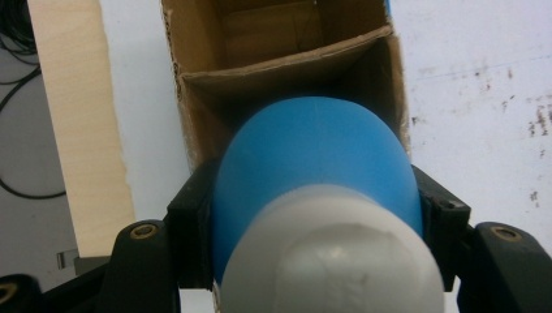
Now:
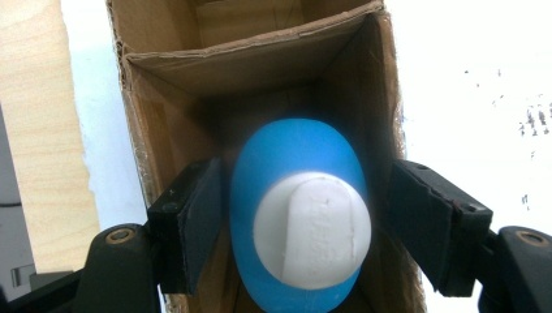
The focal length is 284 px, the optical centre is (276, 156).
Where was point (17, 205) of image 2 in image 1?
[63, 195]
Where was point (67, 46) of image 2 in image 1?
[105, 53]
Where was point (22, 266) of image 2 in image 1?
[67, 251]
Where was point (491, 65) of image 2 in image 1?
[501, 68]
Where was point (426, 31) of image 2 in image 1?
[438, 36]
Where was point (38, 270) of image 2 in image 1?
[81, 254]
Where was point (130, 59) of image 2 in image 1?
[184, 77]
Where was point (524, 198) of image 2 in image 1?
[532, 195]
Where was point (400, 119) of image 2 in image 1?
[406, 125]
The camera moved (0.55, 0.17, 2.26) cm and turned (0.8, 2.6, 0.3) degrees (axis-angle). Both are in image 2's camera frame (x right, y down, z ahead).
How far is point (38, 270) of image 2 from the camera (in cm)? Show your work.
Same point in image 1: (81, 254)
Lens distortion: small
Corrected for the turn = (81, 254) rotated by (-0.8, -2.6, -0.3) degrees = (61, 263)
Parallax in x = 61 - 38 = 23 px
Pixels from centre = 61 - 276 = -215 px
Depth = (focal length · move right - pixels from centre · move ahead) / parallax = (284 · 0.55 - (-215) · 2.26) / 23 = (156.2 - (-485.9)) / 23 = 642.1 / 23 = 27.9 cm
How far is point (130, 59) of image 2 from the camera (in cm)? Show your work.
Same point in image 1: (184, 77)
Lens distortion: small
Corrected for the turn = (184, 77) rotated by (-0.8, -2.6, -0.3) degrees = (170, 81)
Parallax in x = 170 - 130 = 40 px
Pixels from centre = 170 - 276 = -106 px
Depth = (focal length · move right - pixels from centre · move ahead) / parallax = (284 · 0.55 - (-106) · 2.26) / 40 = (156.2 - (-239.56)) / 40 = 395.76 / 40 = 9.9 cm
